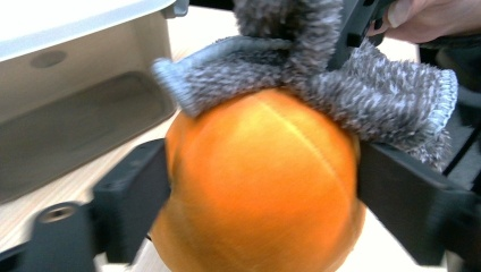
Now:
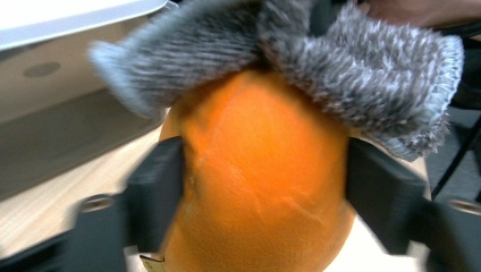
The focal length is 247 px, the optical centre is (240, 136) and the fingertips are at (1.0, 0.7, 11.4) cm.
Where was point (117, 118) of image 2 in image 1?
[131, 109]
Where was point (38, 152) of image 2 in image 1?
[57, 144]
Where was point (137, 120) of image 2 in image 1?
[151, 111]
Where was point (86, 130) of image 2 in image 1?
[102, 122]
